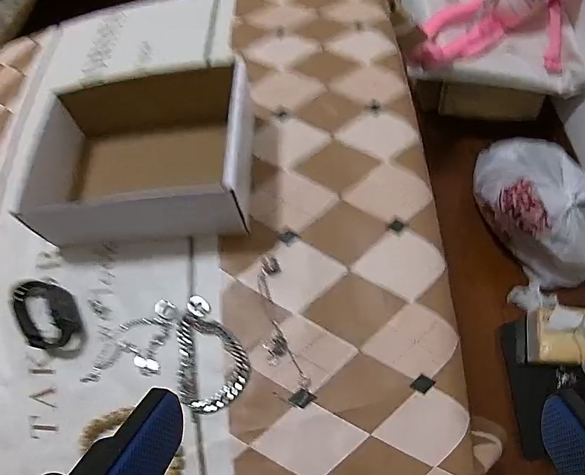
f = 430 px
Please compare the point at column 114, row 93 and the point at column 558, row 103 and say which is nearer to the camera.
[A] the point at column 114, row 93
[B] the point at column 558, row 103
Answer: A
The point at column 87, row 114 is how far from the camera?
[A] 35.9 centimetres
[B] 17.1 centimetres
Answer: A
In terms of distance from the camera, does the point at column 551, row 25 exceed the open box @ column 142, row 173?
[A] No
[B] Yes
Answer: B
